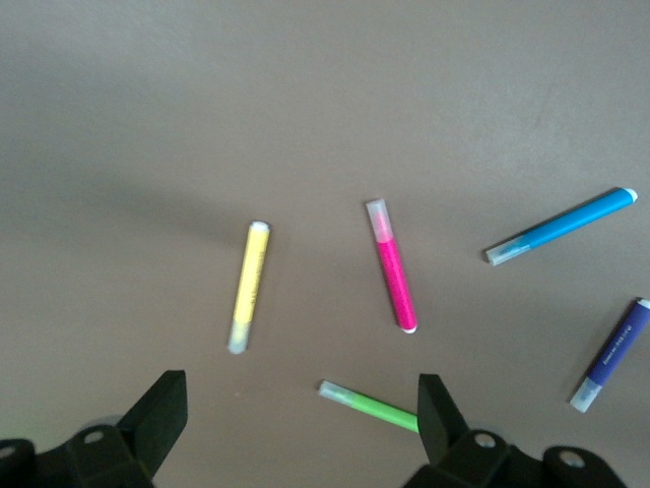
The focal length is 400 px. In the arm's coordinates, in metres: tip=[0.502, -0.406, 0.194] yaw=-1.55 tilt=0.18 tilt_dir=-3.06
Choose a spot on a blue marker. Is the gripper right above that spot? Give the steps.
Blue marker: pixel (624, 197)
Going straight down, the gripper lands at: (313, 256)
Error right in the picture ≈ 0.273 m
Error up in the picture ≈ 0.050 m
Picture right, in the arm's axes = (cos(yaw), sin(yaw)) = (cos(-1.55), sin(-1.55)) = (0.021, -1.000)
Picture up, in the arm's axes = (-sin(yaw), cos(yaw)) = (1.000, 0.021)
Move = error right × picture right + error up × picture up = 0.273 × (0.021, -1.000) + 0.050 × (1.000, 0.021) = (0.056, -0.272) m
Target = tip + move = (0.502, -0.406) + (0.056, -0.272) = (0.558, -0.678) m
Distance to move = √(0.056² + (-0.272)²) = 0.278 m
Lined up (within 0.02 m)? 0.278 ≥ 0.02, so no
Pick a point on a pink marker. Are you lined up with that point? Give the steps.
Pink marker: pixel (387, 244)
Going straight down, the gripper lands at: (313, 256)
Error right in the picture ≈ 0.065 m
Error up in the picture ≈ 0.013 m
Picture right, in the arm's axes = (cos(yaw), sin(yaw)) = (cos(-1.55), sin(-1.55)) = (0.021, -1.000)
Picture up, in the arm's axes = (-sin(yaw), cos(yaw)) = (1.000, 0.021)
Move = error right × picture right + error up × picture up = 0.065 × (0.021, -1.000) + 0.013 × (1.000, 0.021) = (0.014, -0.065) m
Target = tip + move = (0.502, -0.406) + (0.014, -0.065) = (0.516, -0.471) m
Distance to move = √(0.014² + (-0.065)²) = 0.066 m
Lined up (within 0.02 m)? 0.066 ≥ 0.02, so no
